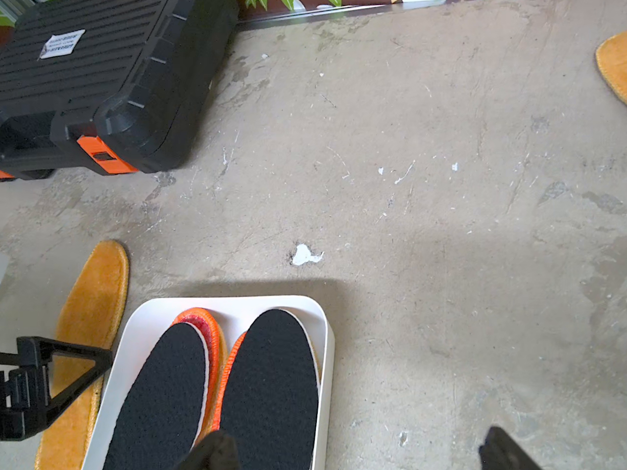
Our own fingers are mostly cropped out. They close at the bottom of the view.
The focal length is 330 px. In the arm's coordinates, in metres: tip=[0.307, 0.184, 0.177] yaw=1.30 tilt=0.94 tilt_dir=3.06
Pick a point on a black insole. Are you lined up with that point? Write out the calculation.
Black insole: at (270, 399)
Spot straight below the gripper: (410, 440)
Offset right in the picture ≈ -0.096 m
Offset up in the picture ≈ 0.023 m
Picture right, in the arm's axes = (cos(yaw), sin(yaw)) = (cos(1.30), sin(1.30)) = (0.267, 0.964)
Picture up, in the arm's axes = (-sin(yaw), cos(yaw)) = (-0.964, 0.267)
Move = offset right · picture right + offset up · picture up = -0.096 · (0.267, 0.964) + 0.023 · (-0.964, 0.267) = (-0.048, -0.086) m
Goal = tip + move = (0.307, 0.184) + (-0.048, -0.086) = (0.259, 0.098) m
Distance to move = √((-0.048)² + (-0.086)²) = 0.098 m
Lined up (within 0.02 m)? 0.098 ≥ 0.02, so no
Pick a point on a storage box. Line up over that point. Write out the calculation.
Storage box: at (88, 94)
Spot straight below the gripper: (410, 440)
Offset right in the picture ≈ -0.316 m
Offset up in the picture ≈ 0.307 m
Picture right, in the arm's axes = (cos(yaw), sin(yaw)) = (cos(1.30), sin(1.30)) = (0.267, 0.964)
Picture up, in the arm's axes = (-sin(yaw), cos(yaw)) = (-0.964, 0.267)
Move = offset right · picture right + offset up · picture up = -0.316 · (0.267, 0.964) + 0.307 · (-0.964, 0.267) = (-0.380, -0.223) m
Goal = tip + move = (0.307, 0.184) + (-0.380, -0.223) = (-0.073, -0.039) m
Distance to move = √((-0.380)² + (-0.223)²) = 0.441 m
Lined up before moving (within 0.02 m)? 0.441 ≥ 0.02, so no
